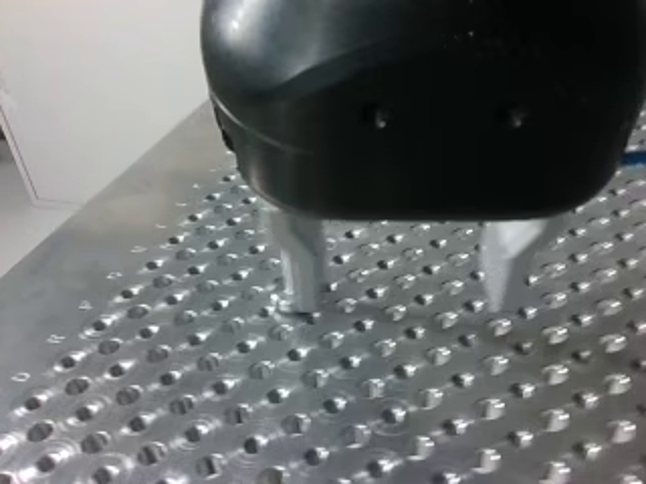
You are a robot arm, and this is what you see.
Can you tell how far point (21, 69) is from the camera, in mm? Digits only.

1472

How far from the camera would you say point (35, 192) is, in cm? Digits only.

170.7

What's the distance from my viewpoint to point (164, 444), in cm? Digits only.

19.7

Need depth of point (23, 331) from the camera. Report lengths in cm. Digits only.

24.6

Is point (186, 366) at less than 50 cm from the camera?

Yes

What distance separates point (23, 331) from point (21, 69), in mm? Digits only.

1422

